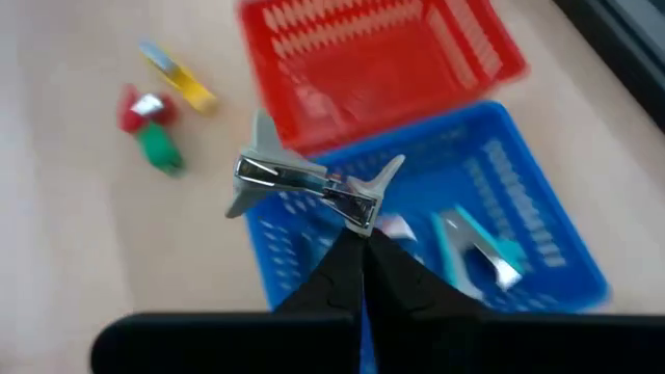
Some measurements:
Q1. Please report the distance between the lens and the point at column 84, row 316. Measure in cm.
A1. Its depth is about 22 centimetres.

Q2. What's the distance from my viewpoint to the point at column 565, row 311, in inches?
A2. The depth is 6 inches.

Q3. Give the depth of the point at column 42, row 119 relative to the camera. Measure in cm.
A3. 26 centimetres from the camera.

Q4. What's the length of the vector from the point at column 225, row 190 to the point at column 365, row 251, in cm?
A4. ~17 centimetres

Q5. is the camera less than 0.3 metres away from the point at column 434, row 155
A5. Yes.

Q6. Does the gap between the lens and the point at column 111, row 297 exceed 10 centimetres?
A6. Yes.

